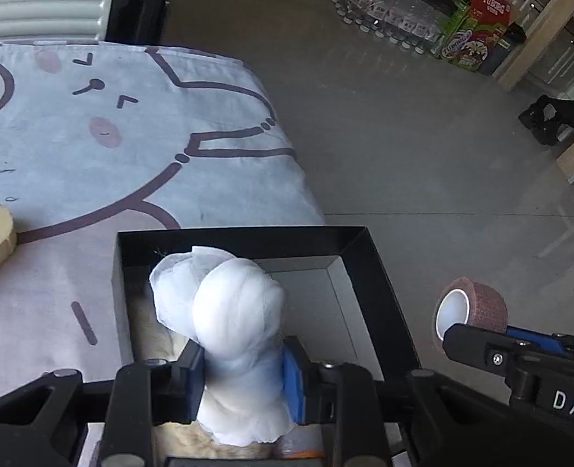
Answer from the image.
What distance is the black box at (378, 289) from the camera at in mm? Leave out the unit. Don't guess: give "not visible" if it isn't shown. 320
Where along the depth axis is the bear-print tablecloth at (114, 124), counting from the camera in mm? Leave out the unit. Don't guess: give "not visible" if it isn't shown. 377
